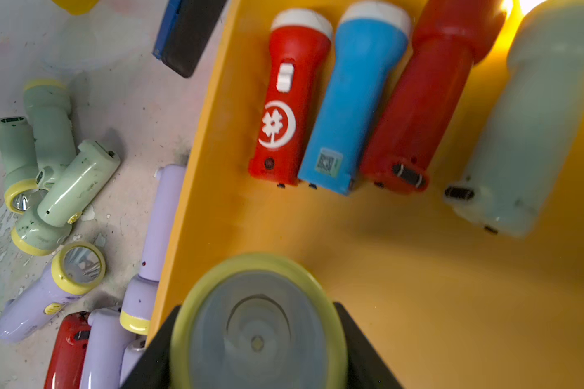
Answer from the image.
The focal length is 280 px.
**Question:** Longest side of the pale green flashlight at pixel (42, 228) — how long (cm)? Round it.
**Answer:** 13 cm

**Question:** distance from camera to the red flashlight at pixel (466, 12) (cm)? Round it.
**Answer:** 16 cm

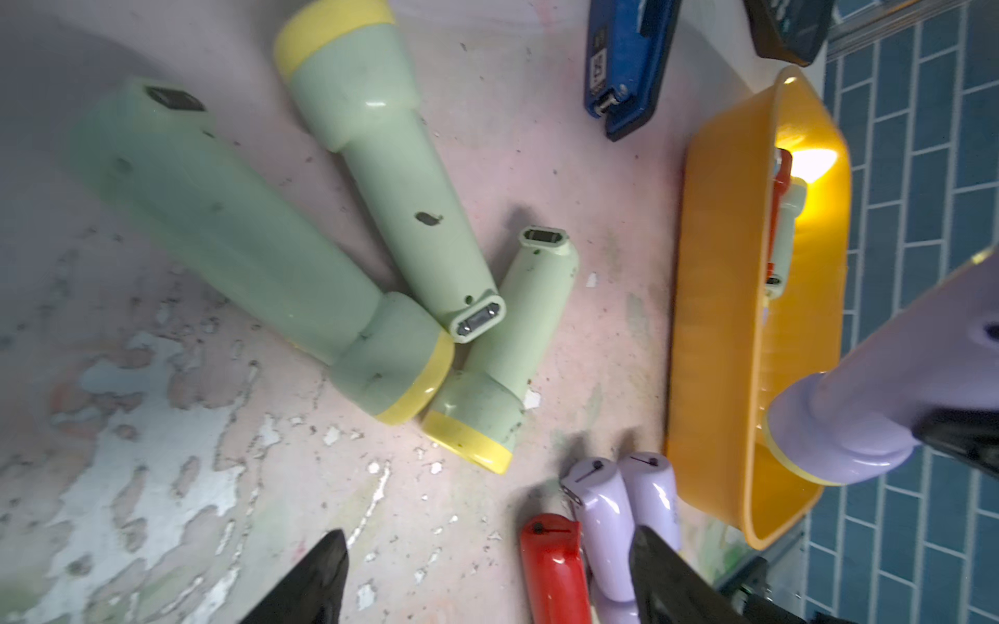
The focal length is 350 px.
**Question:** distance from camera to the flashlight at pixel (147, 154) (cm)? Round it.
**Answer:** 9 cm

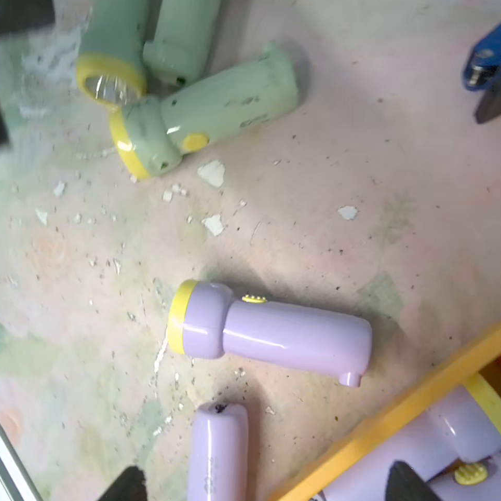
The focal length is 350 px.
**Question:** distance from camera to the pale green torch at pixel (159, 130) (cm)? Round it.
**Answer:** 22 cm

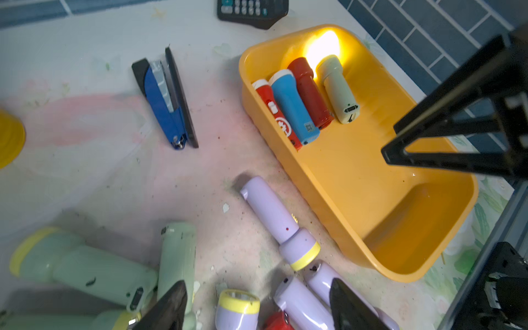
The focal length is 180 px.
**Question:** distance from camera to the blue stapler at pixel (156, 76) (cm)? Round it.
**Answer:** 27 cm

